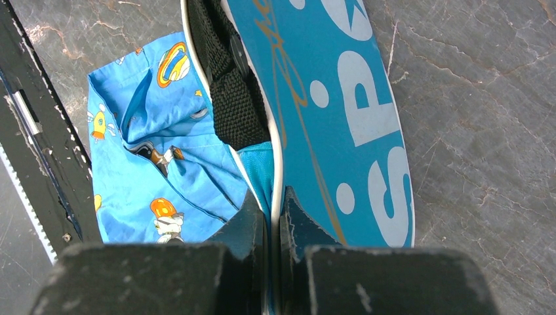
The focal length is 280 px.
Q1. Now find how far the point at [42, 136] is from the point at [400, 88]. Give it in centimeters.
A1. 47.5 cm.

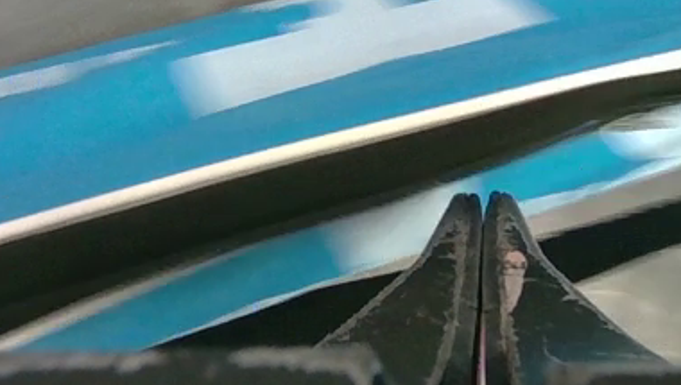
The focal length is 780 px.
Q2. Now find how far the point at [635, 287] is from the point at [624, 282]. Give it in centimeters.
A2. 0.5 cm.

